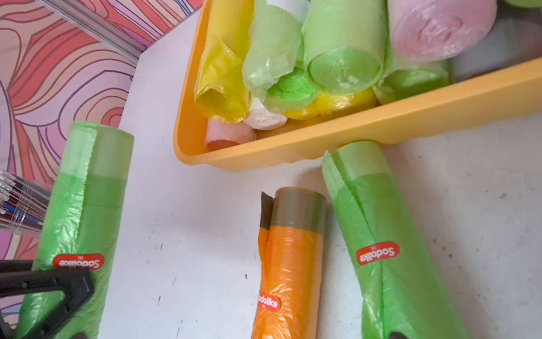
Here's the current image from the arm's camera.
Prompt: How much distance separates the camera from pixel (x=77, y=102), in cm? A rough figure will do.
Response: Around 67 centimetres

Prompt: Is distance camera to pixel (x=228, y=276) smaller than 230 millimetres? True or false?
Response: False

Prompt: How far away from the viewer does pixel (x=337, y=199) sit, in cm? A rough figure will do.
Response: Around 22 centimetres

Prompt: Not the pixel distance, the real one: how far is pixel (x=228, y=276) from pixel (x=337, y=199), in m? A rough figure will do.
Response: Around 0.16 metres

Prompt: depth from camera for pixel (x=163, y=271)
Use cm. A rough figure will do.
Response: Around 40 centimetres

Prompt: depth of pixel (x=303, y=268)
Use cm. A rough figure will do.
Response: Around 23 centimetres

